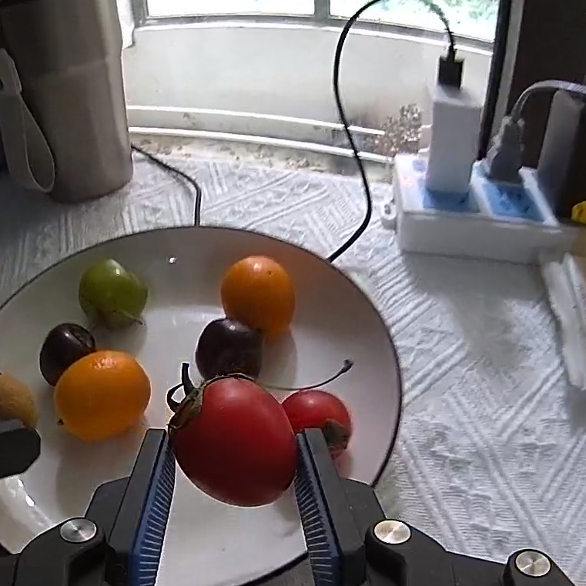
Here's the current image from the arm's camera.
Seen from the camera, does reaching the power strip from its left put the hand between the steel mug and the power strip?
Yes

Would it be a mistake to say the big red tomato at pixel (236,442) is farther from the camera than the steel mug?
Yes

Turn the picture a quarter turn clockwise: would the power strip be below or above the big red tomato at pixel (236,442)?
Below

Cutting the photo along a vertical line between the green fruit at pixel (112,292) and the big red tomato at pixel (236,442), which half, right or left, would the green fruit at pixel (112,292) end up in?
Left

Imagine wiping the image blank with a sideways stroke beginning at the right border. Does the green fruit at pixel (112,292) vanish ahead of the centre point?
No

For someone facing the lens head-on, which arm, left or right, could reach the white cloth at pixel (509,430) without crossing their body?
Left

